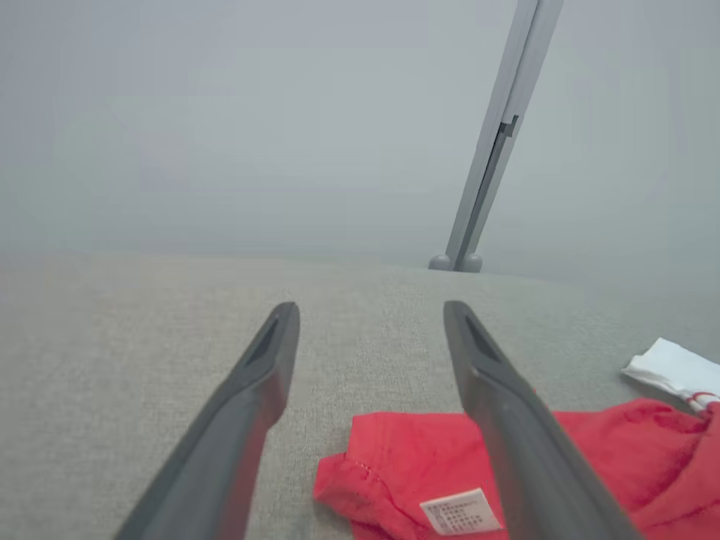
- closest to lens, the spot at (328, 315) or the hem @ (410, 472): The hem @ (410, 472).
